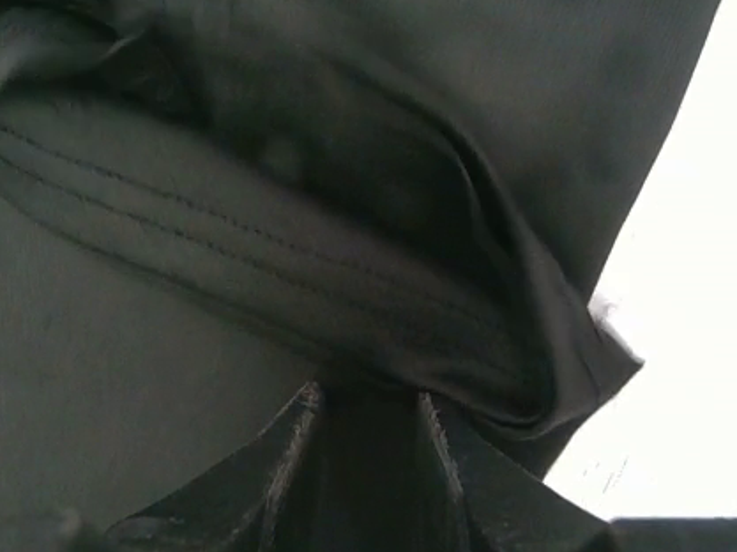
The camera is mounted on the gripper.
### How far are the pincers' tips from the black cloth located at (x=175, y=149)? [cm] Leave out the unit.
6.9

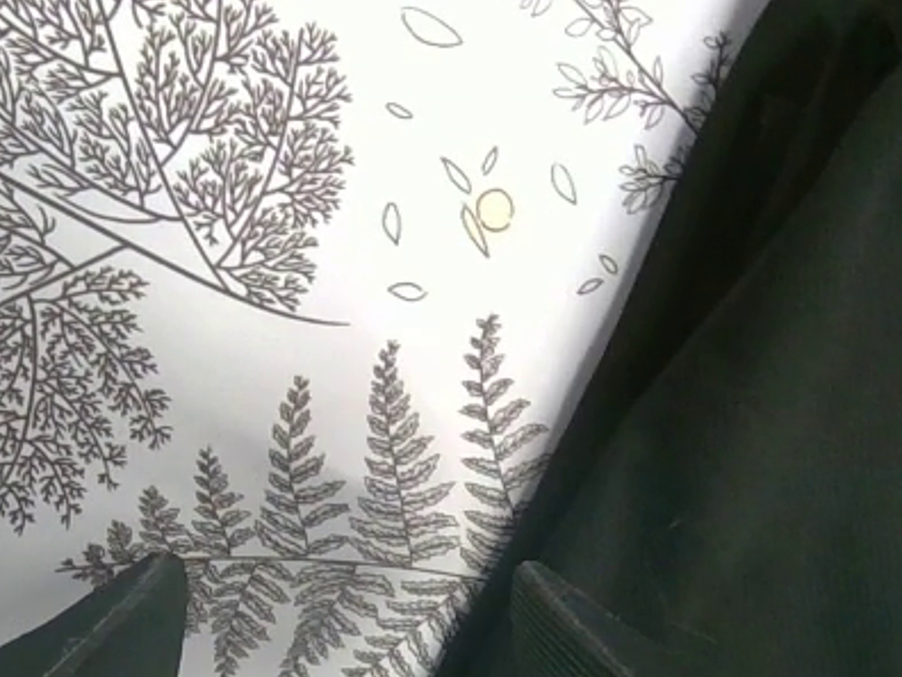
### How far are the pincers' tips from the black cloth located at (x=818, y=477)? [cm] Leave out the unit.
9.5

